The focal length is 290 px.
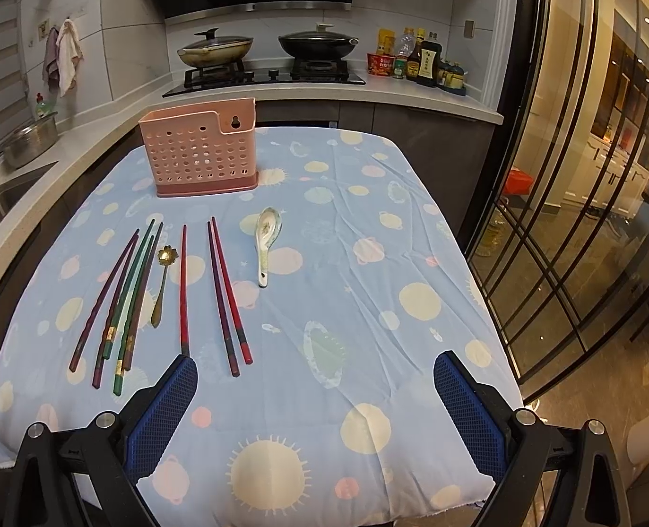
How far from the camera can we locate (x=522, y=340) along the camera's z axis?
937 millimetres

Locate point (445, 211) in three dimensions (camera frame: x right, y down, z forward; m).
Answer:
(0.550, -0.236, 1.237)

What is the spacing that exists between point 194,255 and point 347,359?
23.0cm

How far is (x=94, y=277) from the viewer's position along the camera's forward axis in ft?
1.02

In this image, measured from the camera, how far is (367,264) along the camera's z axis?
35.7 centimetres

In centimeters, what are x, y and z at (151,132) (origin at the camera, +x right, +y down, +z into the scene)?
(-26.6, -20.7, 36.3)

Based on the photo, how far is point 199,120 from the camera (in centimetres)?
36.3

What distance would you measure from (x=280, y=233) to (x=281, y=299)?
110 millimetres

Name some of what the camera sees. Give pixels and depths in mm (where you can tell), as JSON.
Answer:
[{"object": "glass partition", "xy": [575, 194]}, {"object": "pink perforated utensil holder", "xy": [203, 147], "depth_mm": 397}, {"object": "blue planet-print cloth", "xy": [362, 265], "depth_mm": 356}, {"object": "white ceramic spoon", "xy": [266, 242], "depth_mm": 373}, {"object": "gold flower spoon", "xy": [160, 289], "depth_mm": 310}]

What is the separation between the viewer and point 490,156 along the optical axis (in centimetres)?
102.3

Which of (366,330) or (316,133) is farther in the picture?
(316,133)

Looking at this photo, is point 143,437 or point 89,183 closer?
point 143,437

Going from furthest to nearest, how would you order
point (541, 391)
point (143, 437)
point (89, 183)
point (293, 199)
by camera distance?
point (541, 391) > point (89, 183) > point (293, 199) > point (143, 437)

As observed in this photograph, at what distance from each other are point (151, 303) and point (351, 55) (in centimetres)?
145.0

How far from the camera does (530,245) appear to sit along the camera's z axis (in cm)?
88.9

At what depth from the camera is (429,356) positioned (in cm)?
27.4

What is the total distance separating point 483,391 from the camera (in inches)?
3.10

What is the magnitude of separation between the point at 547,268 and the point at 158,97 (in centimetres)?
156.3
